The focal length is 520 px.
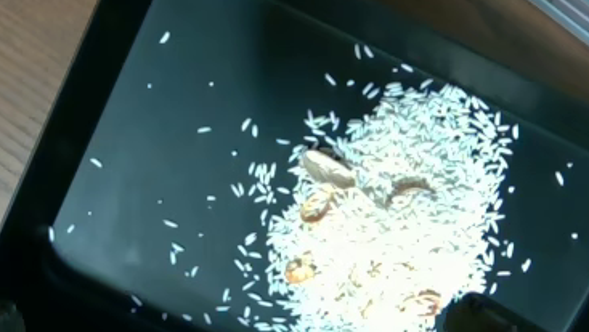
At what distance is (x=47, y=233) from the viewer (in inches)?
9.51

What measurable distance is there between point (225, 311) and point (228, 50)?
126 millimetres

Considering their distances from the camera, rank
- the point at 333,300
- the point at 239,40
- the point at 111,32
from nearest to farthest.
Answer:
the point at 111,32, the point at 239,40, the point at 333,300

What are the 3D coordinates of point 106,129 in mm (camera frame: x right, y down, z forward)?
(-89, -17, 238)

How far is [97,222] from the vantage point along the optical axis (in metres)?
0.244

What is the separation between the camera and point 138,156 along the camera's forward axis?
0.791ft

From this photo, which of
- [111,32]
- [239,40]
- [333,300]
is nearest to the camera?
[111,32]

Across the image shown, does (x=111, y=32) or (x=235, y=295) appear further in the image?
(x=235, y=295)

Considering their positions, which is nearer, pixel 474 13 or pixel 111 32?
pixel 111 32

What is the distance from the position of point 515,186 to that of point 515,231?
0.072 ft

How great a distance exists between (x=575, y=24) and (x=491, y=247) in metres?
0.110

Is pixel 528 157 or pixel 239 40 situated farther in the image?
pixel 528 157

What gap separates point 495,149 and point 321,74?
8.9 centimetres

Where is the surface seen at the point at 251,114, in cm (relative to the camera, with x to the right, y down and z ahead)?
(-2.1, -2.4, 24.3)

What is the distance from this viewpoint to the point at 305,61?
242 millimetres

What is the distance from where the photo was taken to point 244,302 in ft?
0.841

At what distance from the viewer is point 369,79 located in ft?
0.806

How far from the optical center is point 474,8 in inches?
9.77

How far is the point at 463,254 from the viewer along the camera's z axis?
0.856 feet

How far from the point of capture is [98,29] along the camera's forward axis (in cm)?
20.1

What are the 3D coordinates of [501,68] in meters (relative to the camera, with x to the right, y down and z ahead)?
(0.082, -0.040, 0.219)

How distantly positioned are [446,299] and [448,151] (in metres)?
0.072

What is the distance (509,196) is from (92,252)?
20.2cm
